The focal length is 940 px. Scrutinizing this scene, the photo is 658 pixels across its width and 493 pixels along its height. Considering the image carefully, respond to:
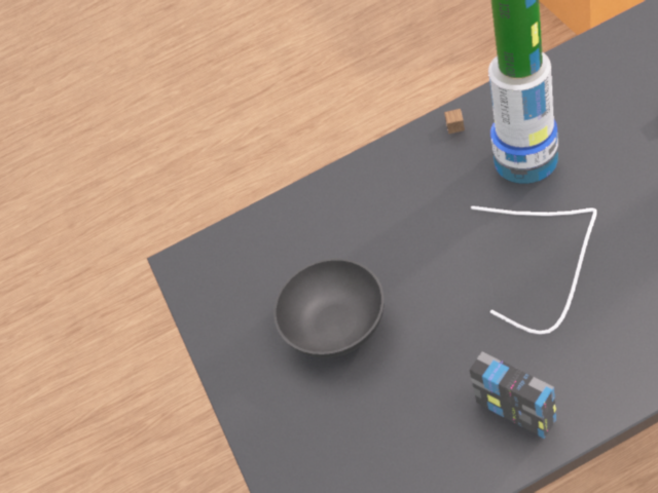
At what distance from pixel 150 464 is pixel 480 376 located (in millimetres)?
1274

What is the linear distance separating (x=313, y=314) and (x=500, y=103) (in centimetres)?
35.4

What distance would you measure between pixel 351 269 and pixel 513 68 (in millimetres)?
318

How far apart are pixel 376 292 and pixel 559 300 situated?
0.223 m

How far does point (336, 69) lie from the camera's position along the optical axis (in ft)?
8.959

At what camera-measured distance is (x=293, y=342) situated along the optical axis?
115.4 centimetres

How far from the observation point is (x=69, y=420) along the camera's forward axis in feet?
7.279

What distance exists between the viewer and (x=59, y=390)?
2276mm

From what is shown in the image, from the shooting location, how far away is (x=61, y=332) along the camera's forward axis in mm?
2383

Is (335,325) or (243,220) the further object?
(243,220)

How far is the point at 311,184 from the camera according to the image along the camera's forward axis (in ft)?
4.387

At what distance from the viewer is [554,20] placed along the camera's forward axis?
2.647 metres

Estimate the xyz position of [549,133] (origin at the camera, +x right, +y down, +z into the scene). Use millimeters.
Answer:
(281, -145, 1191)

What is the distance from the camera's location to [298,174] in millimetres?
2520

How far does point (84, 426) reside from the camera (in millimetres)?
2199

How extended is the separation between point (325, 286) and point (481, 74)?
1.536m

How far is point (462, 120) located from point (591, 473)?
2.958 feet

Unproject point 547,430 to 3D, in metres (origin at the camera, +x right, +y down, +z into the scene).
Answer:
(0.241, 0.204, 1.033)

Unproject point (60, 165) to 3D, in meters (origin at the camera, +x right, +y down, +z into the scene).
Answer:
(-0.792, -0.238, 2.754)

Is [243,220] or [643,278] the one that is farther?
[243,220]
